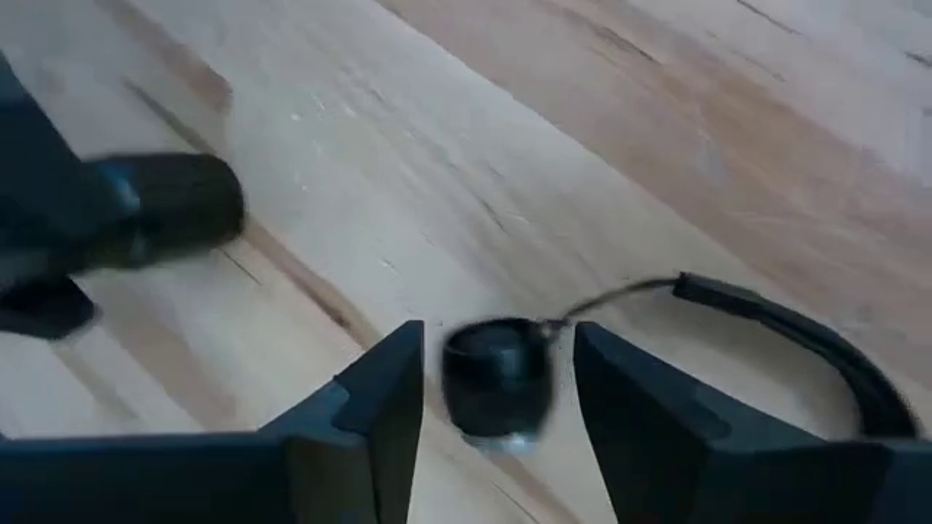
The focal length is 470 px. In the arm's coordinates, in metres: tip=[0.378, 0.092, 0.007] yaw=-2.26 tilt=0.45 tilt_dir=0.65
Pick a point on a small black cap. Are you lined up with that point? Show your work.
Small black cap: at (494, 382)
Going straight down, the gripper lands at: (536, 311)
Error right in the image: about -0.006 m
Error up in the image: about -0.014 m
Image right, in the arm's axes = (cos(yaw), sin(yaw)) = (cos(-2.26), sin(-2.26)) = (-0.636, -0.772)
Image up, in the arm's axes = (-sin(yaw), cos(yaw)) = (0.772, -0.636)
Move = error right * image right + error up * image up = -0.006 * (-0.636, -0.772) + (-0.014) * (0.772, -0.636) = (-0.007, 0.014) m
New position = tip + move = (0.378, 0.092) + (-0.007, 0.014) = (0.371, 0.106) m
Length of the move = sqrt((-0.007)^2 + 0.014^2) = 0.016 m
Lined up (within 0.02 m)? 0.016 < 0.02, so yes
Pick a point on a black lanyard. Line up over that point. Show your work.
Black lanyard: at (804, 332)
Going straight down, the gripper lands at: (536, 311)
Error right in the image: about 0.061 m
Error up in the image: about 0.004 m
Image right, in the arm's axes = (cos(yaw), sin(yaw)) = (cos(-2.26), sin(-2.26)) = (-0.636, -0.772)
Image up, in the arm's axes = (-sin(yaw), cos(yaw)) = (0.772, -0.636)
Move = error right * image right + error up * image up = 0.061 * (-0.636, -0.772) + 0.004 * (0.772, -0.636) = (-0.036, -0.050) m
New position = tip + move = (0.378, 0.092) + (-0.036, -0.050) = (0.342, 0.042) m
Length of the move = sqrt((-0.036)^2 + (-0.050)^2) = 0.062 m
Lined up before the move (within 0.02 m)? 0.062 >= 0.02, so no
